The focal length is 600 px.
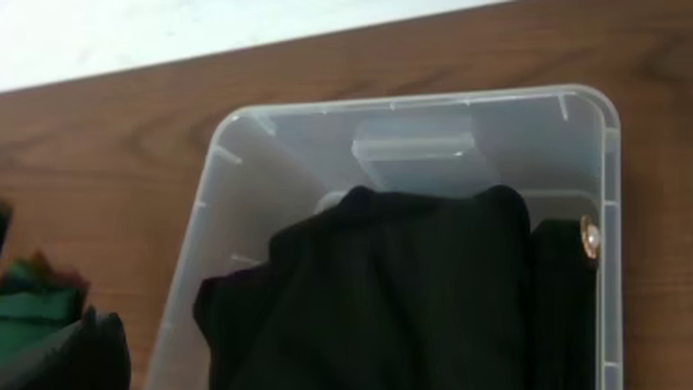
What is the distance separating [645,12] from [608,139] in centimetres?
22.7

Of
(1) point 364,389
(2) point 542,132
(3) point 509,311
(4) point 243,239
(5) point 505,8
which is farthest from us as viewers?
(5) point 505,8

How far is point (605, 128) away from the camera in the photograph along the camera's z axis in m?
0.31

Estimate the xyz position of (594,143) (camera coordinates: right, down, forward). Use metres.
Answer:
(0.154, -0.032, 0.356)

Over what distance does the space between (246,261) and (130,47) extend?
1.179 feet

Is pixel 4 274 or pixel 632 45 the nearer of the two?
pixel 632 45

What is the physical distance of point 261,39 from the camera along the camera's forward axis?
64.0 centimetres

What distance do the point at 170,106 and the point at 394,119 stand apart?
0.36m

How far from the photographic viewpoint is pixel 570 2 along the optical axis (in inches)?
19.75

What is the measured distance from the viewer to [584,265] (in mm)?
316

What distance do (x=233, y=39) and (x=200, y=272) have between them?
31.7 centimetres

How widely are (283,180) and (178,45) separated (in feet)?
0.90

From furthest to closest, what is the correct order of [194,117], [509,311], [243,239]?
1. [194,117]
2. [243,239]
3. [509,311]

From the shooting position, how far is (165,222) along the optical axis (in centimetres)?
61.6

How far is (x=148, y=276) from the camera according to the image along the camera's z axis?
60.0cm

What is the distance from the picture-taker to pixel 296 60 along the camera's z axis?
0.62 metres

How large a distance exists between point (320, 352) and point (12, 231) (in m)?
0.50

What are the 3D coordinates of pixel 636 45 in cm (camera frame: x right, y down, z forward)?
(23.9, -12.3, 46.0)

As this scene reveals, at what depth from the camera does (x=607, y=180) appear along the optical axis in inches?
11.93

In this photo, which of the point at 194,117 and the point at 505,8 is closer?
the point at 505,8

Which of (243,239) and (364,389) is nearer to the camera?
(364,389)

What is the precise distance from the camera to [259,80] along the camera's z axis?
2.075 ft

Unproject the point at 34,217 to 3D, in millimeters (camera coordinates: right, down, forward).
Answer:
(-339, 22, 705)
